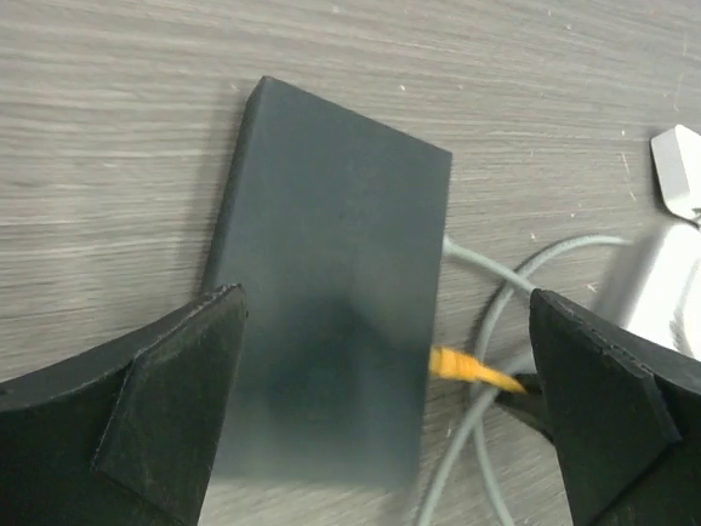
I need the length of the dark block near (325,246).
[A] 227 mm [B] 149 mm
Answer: B
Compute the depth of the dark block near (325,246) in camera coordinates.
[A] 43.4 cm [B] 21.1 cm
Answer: B
